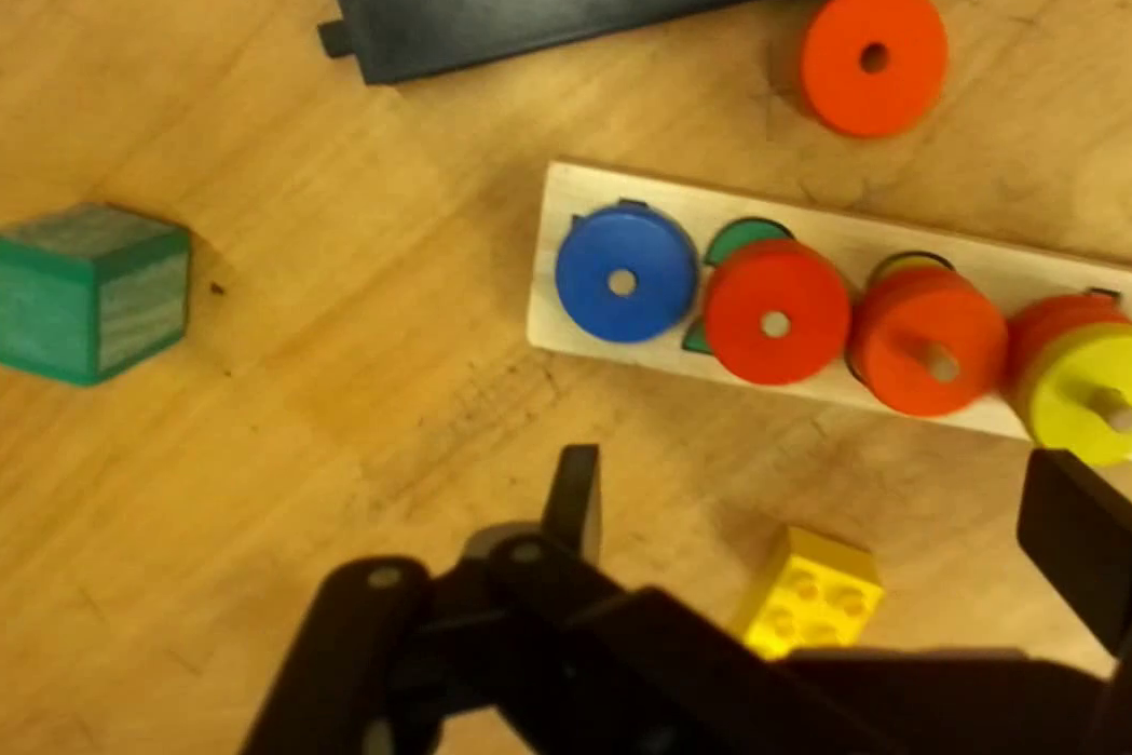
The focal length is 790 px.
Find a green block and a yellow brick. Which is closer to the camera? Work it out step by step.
Green block: at (87, 296), depth ≈ 19.8 cm
Yellow brick: at (818, 605), depth ≈ 25.3 cm
Comparison: 19.8 < 25.3
Closer: green block
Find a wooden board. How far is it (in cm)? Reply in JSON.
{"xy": [997, 271], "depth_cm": 21.6}
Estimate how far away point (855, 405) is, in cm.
24.0
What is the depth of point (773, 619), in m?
0.256
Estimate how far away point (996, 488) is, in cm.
25.6
